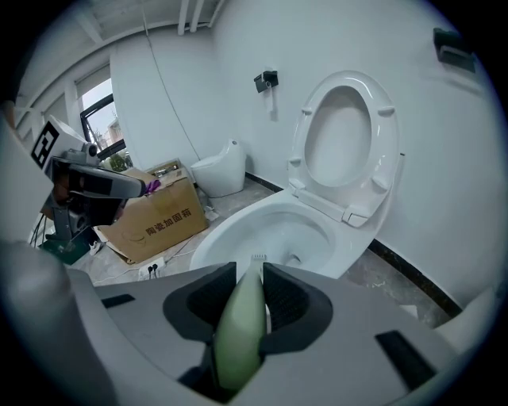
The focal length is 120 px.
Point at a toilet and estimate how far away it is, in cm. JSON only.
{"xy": [219, 175], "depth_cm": 128.7}
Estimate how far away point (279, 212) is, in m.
0.476
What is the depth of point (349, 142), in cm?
28.8
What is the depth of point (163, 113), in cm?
119.2
